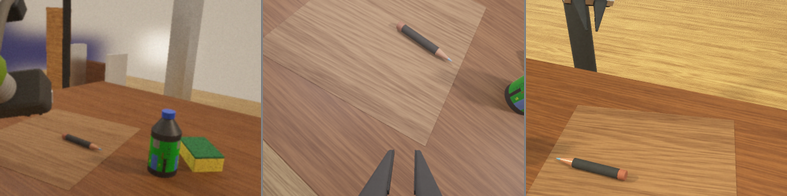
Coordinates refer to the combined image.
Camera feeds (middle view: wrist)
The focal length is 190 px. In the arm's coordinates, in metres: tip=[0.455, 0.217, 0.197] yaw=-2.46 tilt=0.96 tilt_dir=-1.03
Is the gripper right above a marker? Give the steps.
Marker: pixel (421, 40)
Going straight down, the gripper lands at: (390, 161)
Error right in the image ≈ 0.046 m
Error up in the image ≈ 0.220 m
Image right, in the arm's axes = (cos(yaw), sin(yaw)) = (cos(-2.46), sin(-2.46)) = (-0.777, -0.630)
Image up, in the arm's axes = (-sin(yaw), cos(yaw)) = (0.630, -0.777)
Move = error right × image right + error up × image up = 0.046 × (-0.777, -0.630) + 0.220 × (0.630, -0.777) = (0.103, -0.200) m
Target = tip + move = (0.455, 0.217) + (0.103, -0.200) = (0.558, 0.017) m
Length of the move = √(0.103² + (-0.200)²) = 0.225 m
Lined up (within 0.02 m)? 0.225 ≥ 0.02, so no
